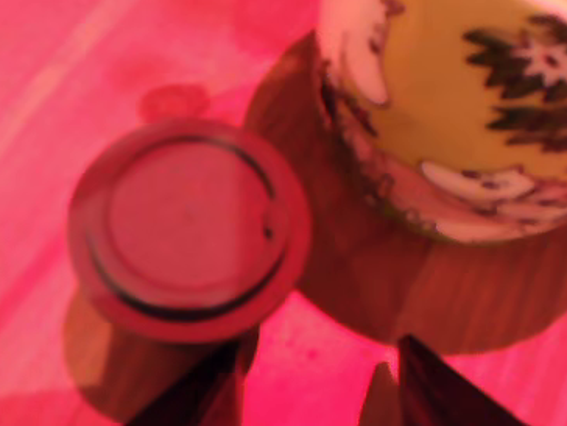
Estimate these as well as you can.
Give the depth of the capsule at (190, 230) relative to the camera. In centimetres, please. 10.5 centimetres.
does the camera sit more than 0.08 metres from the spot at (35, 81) Yes.
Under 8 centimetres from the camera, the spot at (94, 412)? No.
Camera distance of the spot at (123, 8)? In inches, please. 6.5 inches.
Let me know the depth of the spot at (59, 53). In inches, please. 6.2 inches.
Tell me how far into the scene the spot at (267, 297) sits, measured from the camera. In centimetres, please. 10.6 centimetres.
